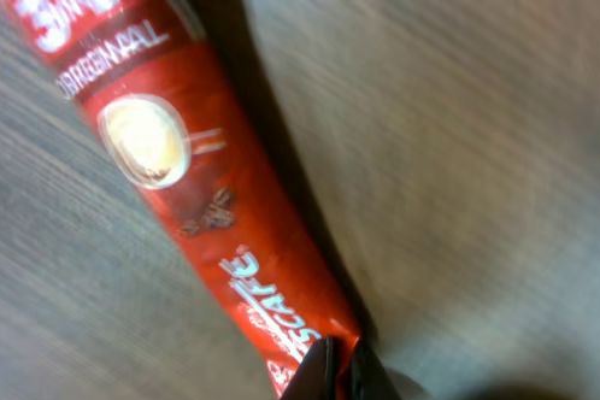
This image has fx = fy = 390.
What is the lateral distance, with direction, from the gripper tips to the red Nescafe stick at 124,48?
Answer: left: 38 mm
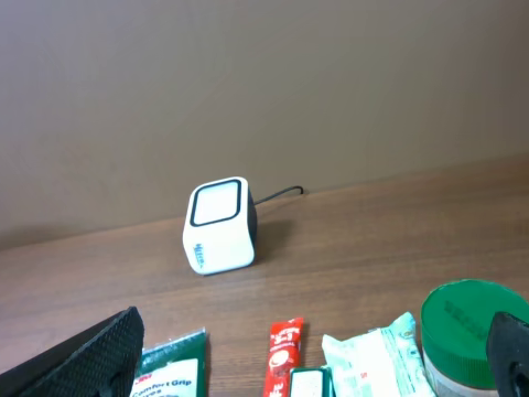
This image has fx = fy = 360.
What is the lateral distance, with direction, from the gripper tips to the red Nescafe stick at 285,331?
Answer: left: 29 mm
